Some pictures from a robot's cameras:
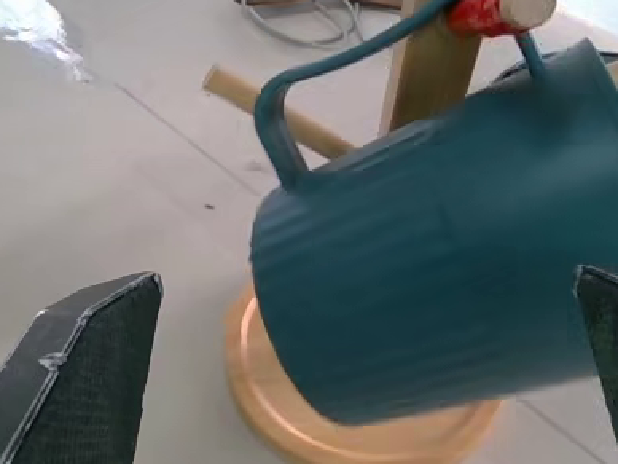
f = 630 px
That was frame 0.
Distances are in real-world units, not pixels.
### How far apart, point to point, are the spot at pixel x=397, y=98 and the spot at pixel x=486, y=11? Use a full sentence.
Between the spot at pixel x=397, y=98 and the spot at pixel x=486, y=11, the distance is 0.04 metres.

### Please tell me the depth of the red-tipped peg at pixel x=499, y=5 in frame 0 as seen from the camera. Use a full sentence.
Seen from the camera, the red-tipped peg at pixel x=499, y=5 in frame 0 lies at a depth of 0.14 metres.

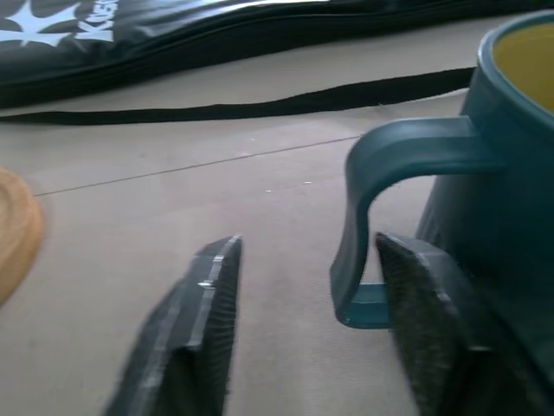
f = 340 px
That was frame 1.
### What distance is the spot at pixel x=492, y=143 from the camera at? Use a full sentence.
In this image, the depth of the spot at pixel x=492, y=143 is roughly 0.07 metres.

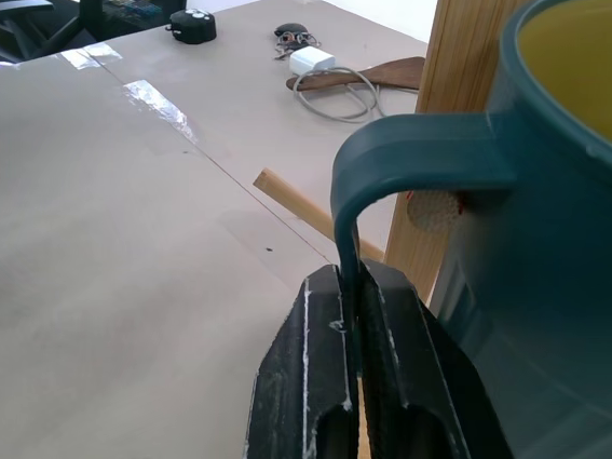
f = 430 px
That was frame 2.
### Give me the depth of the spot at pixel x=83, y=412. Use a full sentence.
The z-distance from the camera to the spot at pixel x=83, y=412 is 0.24 metres.

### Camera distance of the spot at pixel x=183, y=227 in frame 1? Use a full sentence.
In camera coordinates, the spot at pixel x=183, y=227 in frame 1 has a depth of 0.17 metres.

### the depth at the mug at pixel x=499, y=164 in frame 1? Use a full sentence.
Measured from the camera, the mug at pixel x=499, y=164 in frame 1 is 0.07 metres away.

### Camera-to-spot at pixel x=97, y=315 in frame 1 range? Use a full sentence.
From where the picture was taken, the spot at pixel x=97, y=315 in frame 1 is about 0.14 metres away.

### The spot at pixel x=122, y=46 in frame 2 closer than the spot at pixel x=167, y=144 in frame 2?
no

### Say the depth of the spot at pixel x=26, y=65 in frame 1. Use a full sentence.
The estimated depth of the spot at pixel x=26, y=65 in frame 1 from the camera is 0.26 metres.

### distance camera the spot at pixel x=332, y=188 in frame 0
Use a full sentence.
The spot at pixel x=332, y=188 in frame 0 is at a depth of 0.17 metres.

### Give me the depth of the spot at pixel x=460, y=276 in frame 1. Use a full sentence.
The depth of the spot at pixel x=460, y=276 in frame 1 is 0.07 metres.

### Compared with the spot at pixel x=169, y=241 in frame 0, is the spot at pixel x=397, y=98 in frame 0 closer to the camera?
yes

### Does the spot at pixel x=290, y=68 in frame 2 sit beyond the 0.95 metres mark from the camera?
no

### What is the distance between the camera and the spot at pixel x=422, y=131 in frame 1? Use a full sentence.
The estimated depth of the spot at pixel x=422, y=131 in frame 1 from the camera is 0.08 metres.

